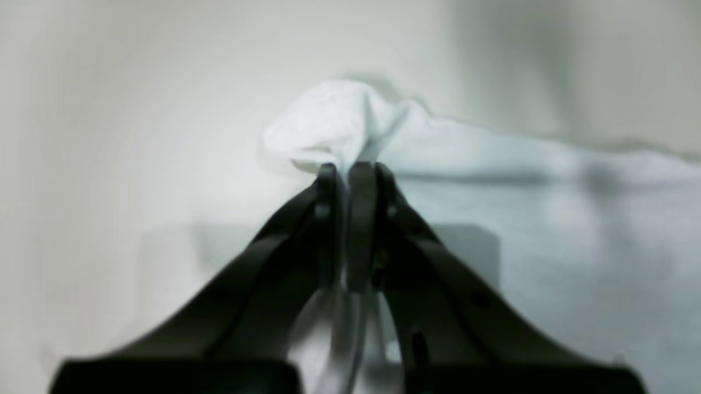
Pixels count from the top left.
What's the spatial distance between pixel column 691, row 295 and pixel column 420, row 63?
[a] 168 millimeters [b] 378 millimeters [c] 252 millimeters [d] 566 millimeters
a
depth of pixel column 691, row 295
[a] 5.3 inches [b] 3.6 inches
a
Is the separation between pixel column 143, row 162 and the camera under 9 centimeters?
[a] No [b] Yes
a
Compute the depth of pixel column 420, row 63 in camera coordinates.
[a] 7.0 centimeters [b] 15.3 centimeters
b
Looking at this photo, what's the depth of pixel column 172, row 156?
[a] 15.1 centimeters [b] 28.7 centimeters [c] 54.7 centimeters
a
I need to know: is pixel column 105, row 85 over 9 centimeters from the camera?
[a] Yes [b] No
a
